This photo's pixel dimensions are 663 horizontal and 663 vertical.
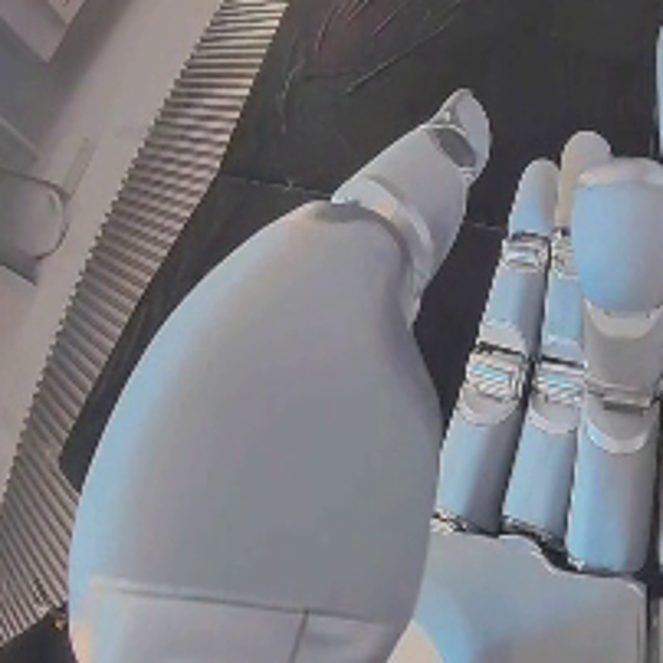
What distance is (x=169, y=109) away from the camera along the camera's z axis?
4.554 feet

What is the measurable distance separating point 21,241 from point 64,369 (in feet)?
1.93

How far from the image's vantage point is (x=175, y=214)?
1162 millimetres

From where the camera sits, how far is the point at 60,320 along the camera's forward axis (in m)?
1.23

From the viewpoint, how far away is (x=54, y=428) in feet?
3.54

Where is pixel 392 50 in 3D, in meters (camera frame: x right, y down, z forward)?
(0.135, -0.542, 0.983)

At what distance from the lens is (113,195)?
4.373ft

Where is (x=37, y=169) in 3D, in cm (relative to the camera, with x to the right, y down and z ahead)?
(-116.8, -46.9, 152.6)

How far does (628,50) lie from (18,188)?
2038mm

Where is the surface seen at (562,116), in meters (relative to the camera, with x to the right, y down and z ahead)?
(0.430, -0.323, 0.720)

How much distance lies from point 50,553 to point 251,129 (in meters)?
0.98

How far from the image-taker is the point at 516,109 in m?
0.77

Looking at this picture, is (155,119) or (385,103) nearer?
(385,103)

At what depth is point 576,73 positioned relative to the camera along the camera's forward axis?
2.375ft

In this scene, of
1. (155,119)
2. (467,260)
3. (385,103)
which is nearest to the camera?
(467,260)

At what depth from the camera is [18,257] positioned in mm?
1399

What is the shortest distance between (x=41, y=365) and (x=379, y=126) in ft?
3.59

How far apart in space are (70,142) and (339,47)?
110.0 cm

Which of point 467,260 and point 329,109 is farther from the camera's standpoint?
point 329,109

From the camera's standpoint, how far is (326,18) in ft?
3.77

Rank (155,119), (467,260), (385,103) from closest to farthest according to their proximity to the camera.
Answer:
(467,260) < (385,103) < (155,119)

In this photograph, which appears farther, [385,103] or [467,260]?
[385,103]

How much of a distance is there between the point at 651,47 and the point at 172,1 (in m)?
1.75
